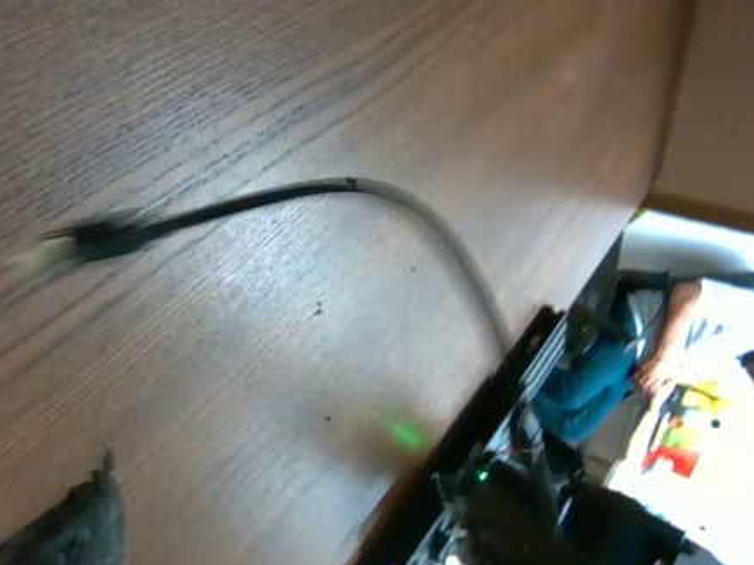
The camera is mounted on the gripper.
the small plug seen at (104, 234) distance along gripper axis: 10.2 centimetres
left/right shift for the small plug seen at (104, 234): 6.3 centimetres to the left
